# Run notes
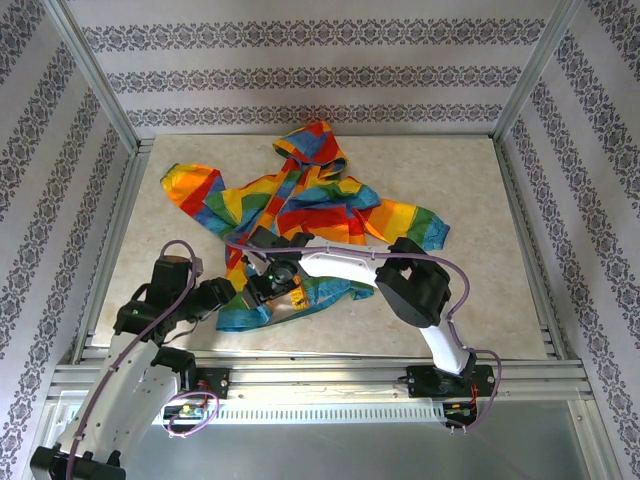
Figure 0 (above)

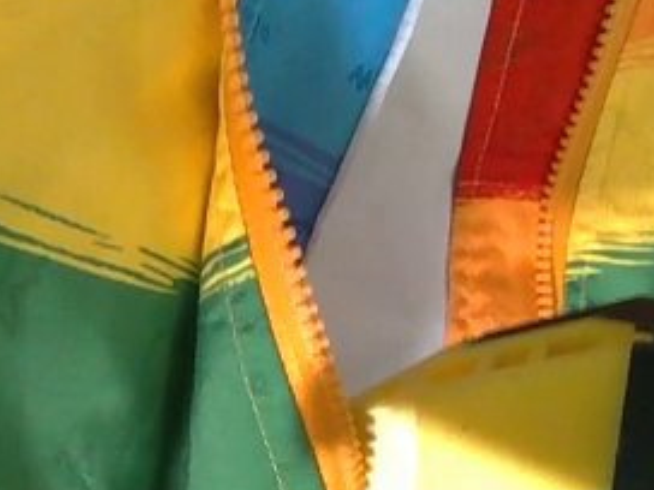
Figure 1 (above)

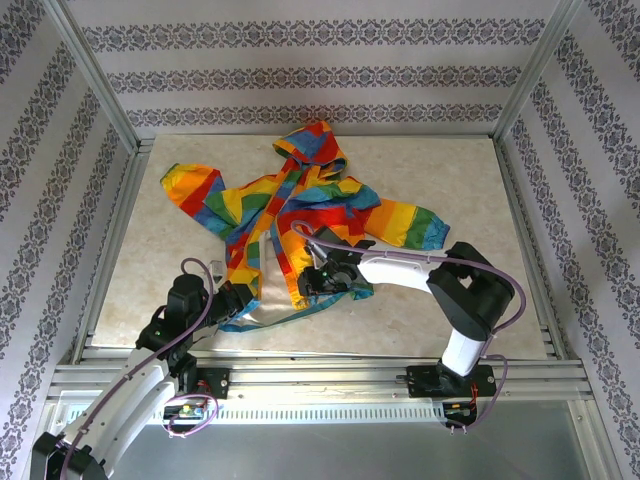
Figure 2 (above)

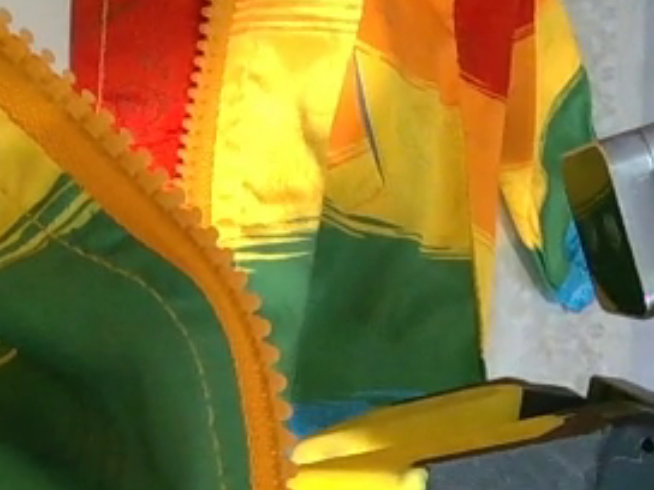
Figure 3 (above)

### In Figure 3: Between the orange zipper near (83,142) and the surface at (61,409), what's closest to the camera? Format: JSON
{"estimate": "orange zipper near (83,142)"}

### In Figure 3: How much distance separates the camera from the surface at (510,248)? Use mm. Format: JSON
{"estimate_mm": 479}

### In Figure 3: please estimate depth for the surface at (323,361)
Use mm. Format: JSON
{"estimate_mm": 276}

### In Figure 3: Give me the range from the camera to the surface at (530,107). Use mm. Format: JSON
{"estimate_mm": 477}

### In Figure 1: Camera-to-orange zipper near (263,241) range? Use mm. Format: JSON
{"estimate_mm": 166}

